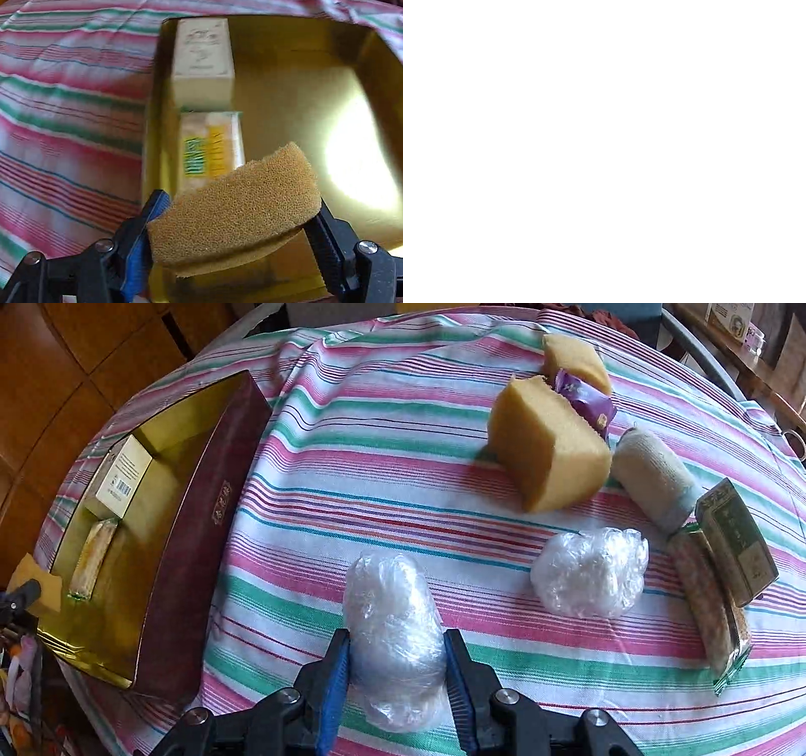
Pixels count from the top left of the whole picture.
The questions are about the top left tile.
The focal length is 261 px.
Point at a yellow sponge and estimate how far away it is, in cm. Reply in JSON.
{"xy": [236, 214], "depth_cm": 9.2}
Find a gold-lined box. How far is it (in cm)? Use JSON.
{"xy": [321, 99], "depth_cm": 27.5}
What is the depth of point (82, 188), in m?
0.193
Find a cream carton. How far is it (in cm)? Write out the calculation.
Position in the image: (203, 57)
Opposite edges: (172, 64), (233, 64)
Apparent size = 233 - 172 = 61 px
True size ≈ 5.3 cm
Depth = focal length × true size / apparent size = 261 × 5.3 / 61 = 22.7 cm
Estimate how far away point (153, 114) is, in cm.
19.4
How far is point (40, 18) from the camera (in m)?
0.354
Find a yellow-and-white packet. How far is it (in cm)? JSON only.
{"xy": [213, 150], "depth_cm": 20.0}
